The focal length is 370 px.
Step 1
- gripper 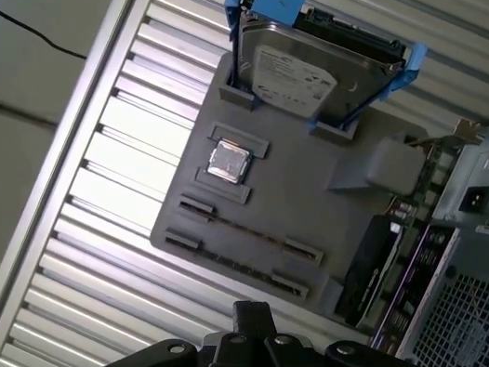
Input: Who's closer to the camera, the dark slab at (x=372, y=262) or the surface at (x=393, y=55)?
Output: the surface at (x=393, y=55)
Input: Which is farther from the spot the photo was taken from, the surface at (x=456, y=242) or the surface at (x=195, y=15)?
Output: the surface at (x=195, y=15)
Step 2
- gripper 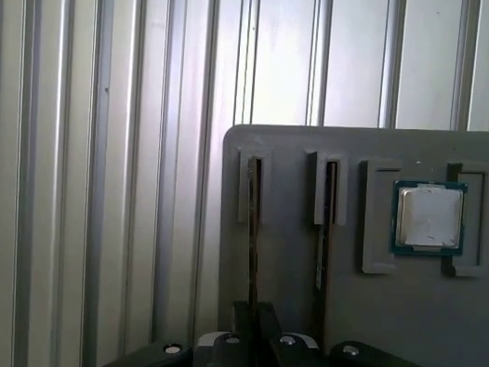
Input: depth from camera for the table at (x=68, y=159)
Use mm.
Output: 199 mm
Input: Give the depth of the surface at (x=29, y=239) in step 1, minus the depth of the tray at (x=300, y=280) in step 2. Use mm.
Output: 168 mm
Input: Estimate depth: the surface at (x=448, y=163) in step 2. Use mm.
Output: 197 mm
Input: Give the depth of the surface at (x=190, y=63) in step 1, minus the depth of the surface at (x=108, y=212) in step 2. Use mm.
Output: 169 mm
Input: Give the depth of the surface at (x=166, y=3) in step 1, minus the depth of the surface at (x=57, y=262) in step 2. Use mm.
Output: 172 mm
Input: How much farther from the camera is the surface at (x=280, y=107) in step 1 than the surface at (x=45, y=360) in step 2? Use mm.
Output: 149 mm
